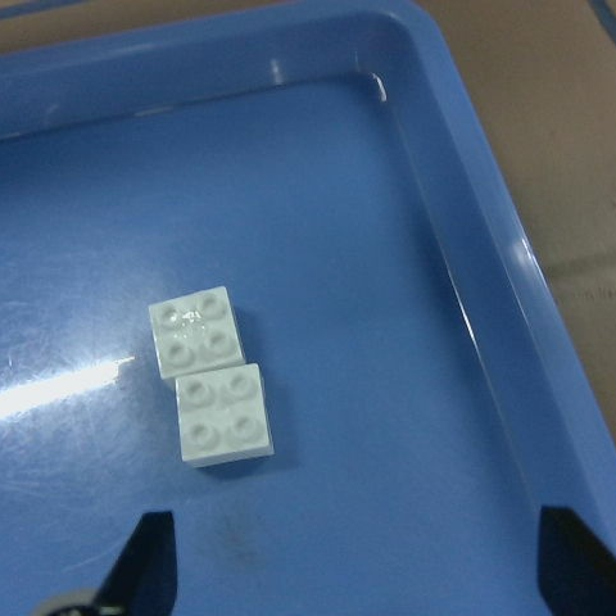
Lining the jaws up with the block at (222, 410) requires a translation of 44 mm left and 13 mm up.
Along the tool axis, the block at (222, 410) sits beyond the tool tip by 63 mm.
